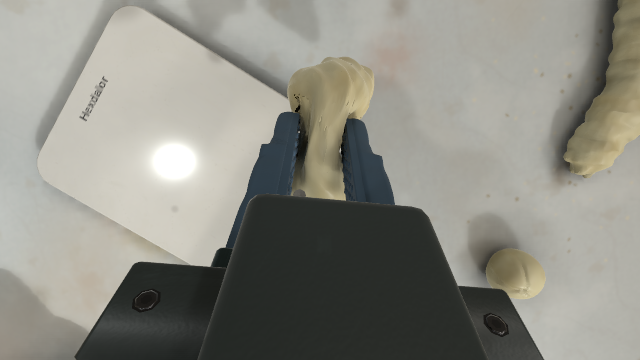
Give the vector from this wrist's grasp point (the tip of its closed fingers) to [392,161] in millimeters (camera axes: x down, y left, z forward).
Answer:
(11, -67, 113)

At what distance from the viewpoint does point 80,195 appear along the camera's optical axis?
260 millimetres

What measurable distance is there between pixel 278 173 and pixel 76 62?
10.72 inches

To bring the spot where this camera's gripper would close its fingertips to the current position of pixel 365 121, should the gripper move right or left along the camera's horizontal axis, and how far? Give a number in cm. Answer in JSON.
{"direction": "right", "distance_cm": 4.1}

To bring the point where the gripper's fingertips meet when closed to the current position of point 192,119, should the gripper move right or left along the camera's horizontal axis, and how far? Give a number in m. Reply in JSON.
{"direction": "left", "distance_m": 0.108}

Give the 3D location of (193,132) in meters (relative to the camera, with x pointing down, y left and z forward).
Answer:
(-0.040, 0.107, 0.256)

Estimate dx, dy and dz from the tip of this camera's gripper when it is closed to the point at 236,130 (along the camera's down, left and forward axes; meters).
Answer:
(-0.014, 0.071, 0.090)

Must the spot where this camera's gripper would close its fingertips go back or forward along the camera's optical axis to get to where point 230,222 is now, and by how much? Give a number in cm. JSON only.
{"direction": "forward", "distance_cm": 9.8}

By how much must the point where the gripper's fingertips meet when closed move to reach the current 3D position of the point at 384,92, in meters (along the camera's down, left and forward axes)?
(-0.051, -0.058, 0.106)

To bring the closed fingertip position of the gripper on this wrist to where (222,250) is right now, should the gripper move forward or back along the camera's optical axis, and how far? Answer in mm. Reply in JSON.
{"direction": "back", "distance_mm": 90}

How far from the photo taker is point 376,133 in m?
0.276

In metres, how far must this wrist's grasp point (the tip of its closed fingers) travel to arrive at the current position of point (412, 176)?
0.145

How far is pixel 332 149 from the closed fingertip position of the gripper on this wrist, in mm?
30

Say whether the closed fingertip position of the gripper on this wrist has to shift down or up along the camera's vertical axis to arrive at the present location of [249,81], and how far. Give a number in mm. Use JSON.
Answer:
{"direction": "up", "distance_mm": 55}

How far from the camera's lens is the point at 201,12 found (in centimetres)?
26.3

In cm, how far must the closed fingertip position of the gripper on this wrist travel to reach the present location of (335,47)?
13.6

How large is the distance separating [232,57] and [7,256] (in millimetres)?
281

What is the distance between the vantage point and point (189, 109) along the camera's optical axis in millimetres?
254

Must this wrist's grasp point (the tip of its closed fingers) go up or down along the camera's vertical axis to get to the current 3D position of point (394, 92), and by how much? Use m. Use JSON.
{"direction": "up", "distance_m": 0.051}

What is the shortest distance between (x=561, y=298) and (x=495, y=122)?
185 mm
